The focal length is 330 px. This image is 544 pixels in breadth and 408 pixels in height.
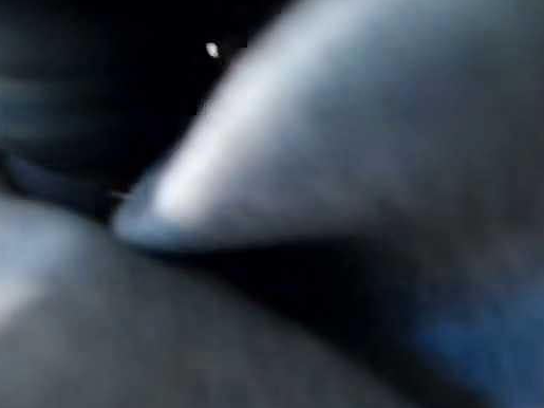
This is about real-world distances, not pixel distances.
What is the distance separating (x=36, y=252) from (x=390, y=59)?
0.064 m

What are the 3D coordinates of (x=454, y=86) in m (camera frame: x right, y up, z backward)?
(0.025, 0.016, -0.047)

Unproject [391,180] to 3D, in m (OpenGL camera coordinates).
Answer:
(0.018, 0.004, -0.052)

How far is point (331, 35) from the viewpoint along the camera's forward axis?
0.156 feet

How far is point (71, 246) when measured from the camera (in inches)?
2.32

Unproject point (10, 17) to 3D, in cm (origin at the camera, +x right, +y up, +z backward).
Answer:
(-5.1, 3.6, -6.5)

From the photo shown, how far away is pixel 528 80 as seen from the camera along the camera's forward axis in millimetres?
45

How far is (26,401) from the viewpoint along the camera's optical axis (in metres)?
0.039

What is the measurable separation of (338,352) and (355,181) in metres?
0.025

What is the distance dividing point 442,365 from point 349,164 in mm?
37

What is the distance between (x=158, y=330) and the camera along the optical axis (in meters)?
0.039

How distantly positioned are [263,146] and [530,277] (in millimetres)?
46

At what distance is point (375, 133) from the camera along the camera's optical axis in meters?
0.050

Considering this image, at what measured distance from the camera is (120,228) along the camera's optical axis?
4.9 centimetres

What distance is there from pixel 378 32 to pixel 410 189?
0.075 ft

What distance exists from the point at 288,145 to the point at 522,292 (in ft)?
0.142

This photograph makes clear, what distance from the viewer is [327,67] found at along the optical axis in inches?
1.93

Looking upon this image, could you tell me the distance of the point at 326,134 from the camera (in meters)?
0.052
